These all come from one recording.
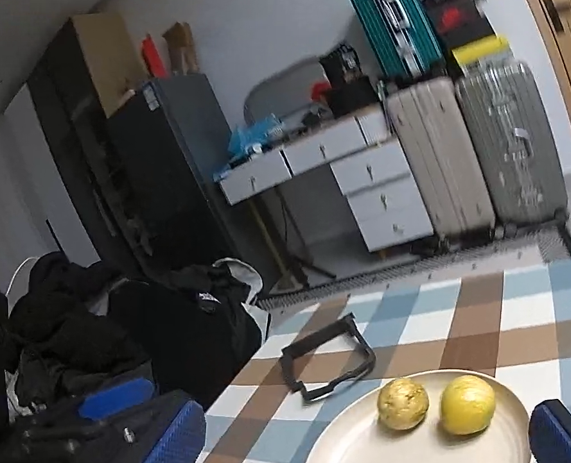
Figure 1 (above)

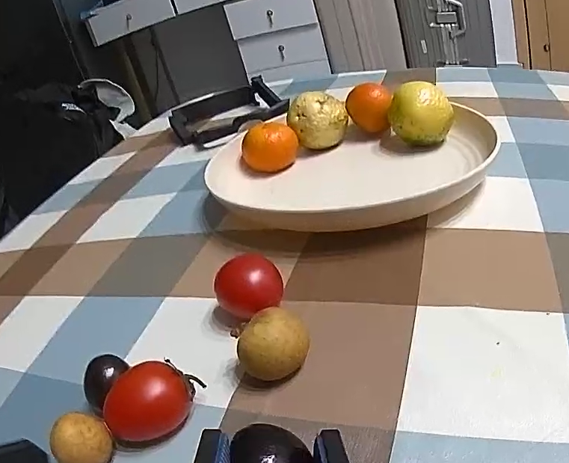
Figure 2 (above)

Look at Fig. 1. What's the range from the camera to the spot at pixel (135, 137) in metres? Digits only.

2.3

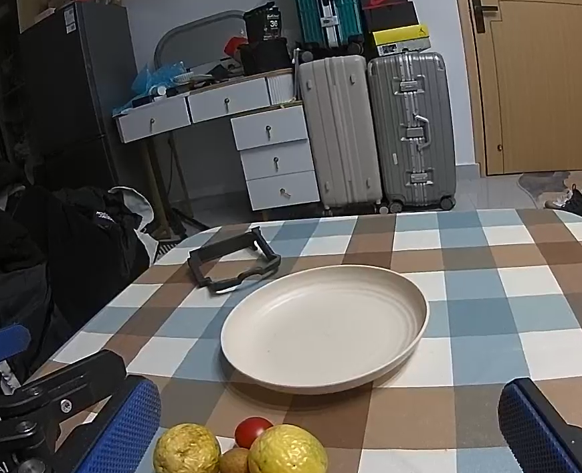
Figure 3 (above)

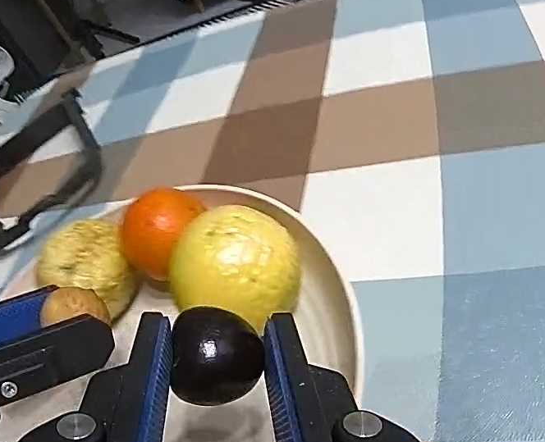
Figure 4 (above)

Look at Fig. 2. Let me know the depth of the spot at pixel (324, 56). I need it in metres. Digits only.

1.8

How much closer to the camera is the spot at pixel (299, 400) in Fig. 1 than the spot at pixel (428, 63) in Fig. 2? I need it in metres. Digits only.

1.2

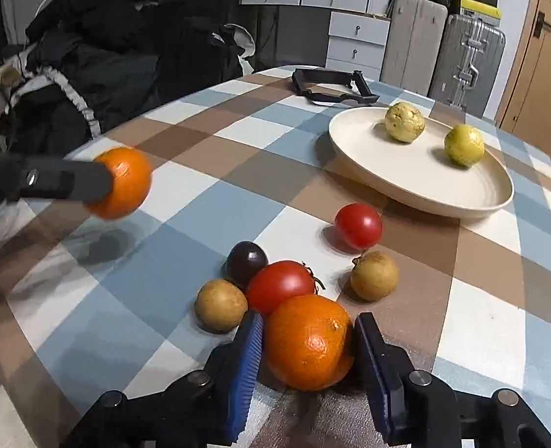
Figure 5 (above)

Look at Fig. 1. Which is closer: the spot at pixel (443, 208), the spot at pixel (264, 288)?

spot at pixel (443, 208)

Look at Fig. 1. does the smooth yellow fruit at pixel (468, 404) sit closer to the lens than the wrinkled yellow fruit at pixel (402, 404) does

Yep.

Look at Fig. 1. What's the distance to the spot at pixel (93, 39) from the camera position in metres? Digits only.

2.4

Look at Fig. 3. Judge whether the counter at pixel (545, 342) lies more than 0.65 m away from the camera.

Nope.

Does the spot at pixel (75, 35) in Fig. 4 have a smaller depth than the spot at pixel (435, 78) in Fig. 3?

Nope.

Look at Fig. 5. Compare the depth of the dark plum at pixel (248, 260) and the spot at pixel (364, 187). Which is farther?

spot at pixel (364, 187)

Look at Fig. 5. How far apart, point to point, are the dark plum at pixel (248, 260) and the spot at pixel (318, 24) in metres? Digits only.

2.4

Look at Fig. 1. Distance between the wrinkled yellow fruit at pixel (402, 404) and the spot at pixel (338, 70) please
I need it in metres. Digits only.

1.7

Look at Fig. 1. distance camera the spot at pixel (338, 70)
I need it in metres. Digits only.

1.8

